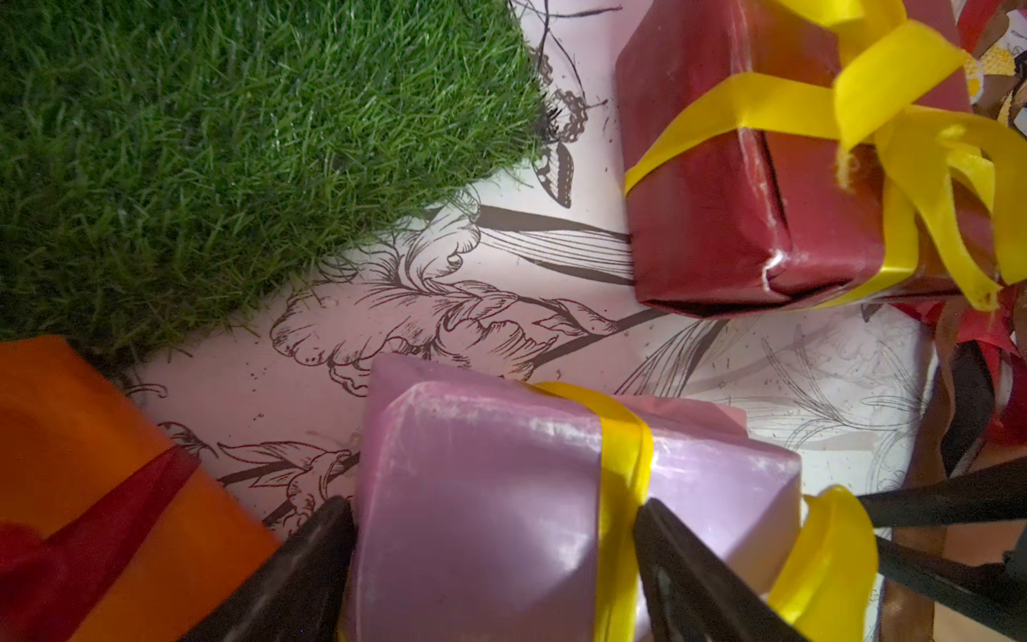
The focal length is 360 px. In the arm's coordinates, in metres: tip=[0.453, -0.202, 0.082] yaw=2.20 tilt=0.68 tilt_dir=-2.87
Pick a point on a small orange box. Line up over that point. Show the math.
Small orange box: pixel (84, 472)
Where the gripper would land: (496, 517)
Offset right in the picture ≈ -0.099 m
Offset up in the picture ≈ 0.013 m
Picture right, in the arm's axes = (cos(yaw), sin(yaw)) = (cos(2.20), sin(2.20)) = (-0.589, 0.808)
Picture up, in the arm's axes = (-sin(yaw), cos(yaw)) = (-0.808, -0.589)
Move = offset right × picture right + offset up × picture up = -0.099 × (-0.589, 0.808) + 0.013 × (-0.808, -0.589) = (0.048, -0.088) m
Target = tip + move = (0.453, -0.202) + (0.048, -0.088) = (0.501, -0.290) m
Length of the move = √(0.048² + (-0.088)²) = 0.100 m
Lined up before the move (within 0.02 m)? 0.100 ≥ 0.02, so no
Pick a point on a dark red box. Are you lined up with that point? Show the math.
Dark red box: pixel (722, 194)
Where the gripper would land: (496, 517)
Offset right in the picture ≈ 0.087 m
Offset up in the picture ≈ 0.095 m
Picture right, in the arm's axes = (cos(yaw), sin(yaw)) = (cos(2.20), sin(2.20)) = (-0.589, 0.808)
Picture up, in the arm's axes = (-sin(yaw), cos(yaw)) = (-0.808, -0.589)
Move = offset right × picture right + offset up × picture up = 0.087 × (-0.589, 0.808) + 0.095 × (-0.808, -0.589) = (-0.128, 0.014) m
Target = tip + move = (0.453, -0.202) + (-0.128, 0.014) = (0.325, -0.188) m
Length of the move = √((-0.128)² + 0.014²) = 0.129 m
Lined up (within 0.02 m)? 0.129 ≥ 0.02, so no
